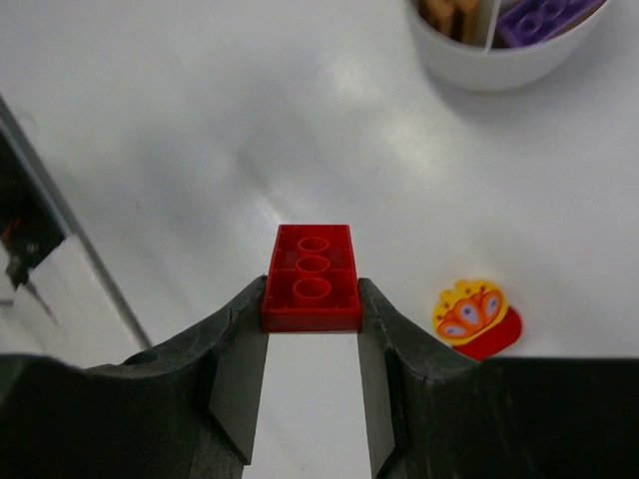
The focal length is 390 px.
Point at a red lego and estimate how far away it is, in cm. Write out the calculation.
Position in the image: (312, 296)
Edge pixels: (268, 278), (356, 278)
Size in the image = 356 - 268 = 88 px
Physical size ~ 3.1 cm
Depth = focal length * physical size / size in the image = 390 * 3.1 / 88 = 13.7 cm
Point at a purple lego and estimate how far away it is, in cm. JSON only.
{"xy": [535, 20], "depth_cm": 25.8}
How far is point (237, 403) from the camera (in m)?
0.094
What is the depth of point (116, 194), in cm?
46.8
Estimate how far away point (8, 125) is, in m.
0.523
